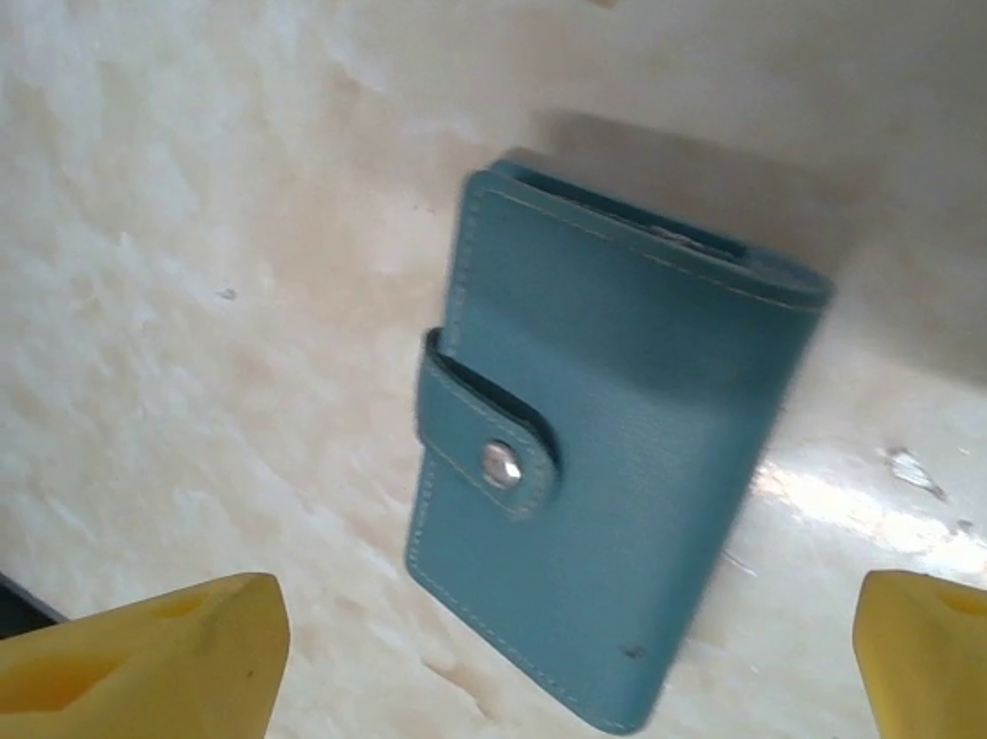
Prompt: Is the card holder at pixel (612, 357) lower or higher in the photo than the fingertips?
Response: Higher.

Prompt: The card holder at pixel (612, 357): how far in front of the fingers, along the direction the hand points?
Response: 1.7 inches.

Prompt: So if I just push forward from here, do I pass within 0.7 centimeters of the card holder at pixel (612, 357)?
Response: No.

